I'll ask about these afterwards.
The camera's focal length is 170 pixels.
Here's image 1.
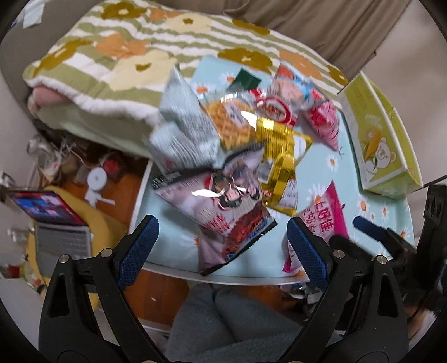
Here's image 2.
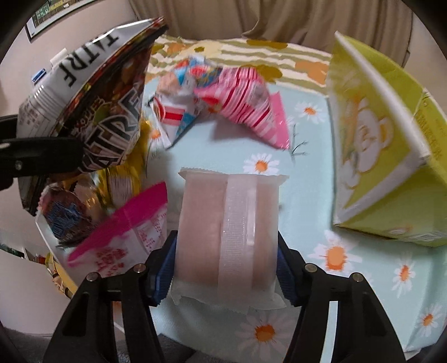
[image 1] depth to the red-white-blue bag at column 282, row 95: 24.7 centimeters
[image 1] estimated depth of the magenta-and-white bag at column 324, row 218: 18.5 centimeters
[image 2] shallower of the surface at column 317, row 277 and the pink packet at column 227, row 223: the surface at column 317, row 277
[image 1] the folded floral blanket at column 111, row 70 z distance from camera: 45.6 centimeters
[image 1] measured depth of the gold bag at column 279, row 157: 20.5 centimeters
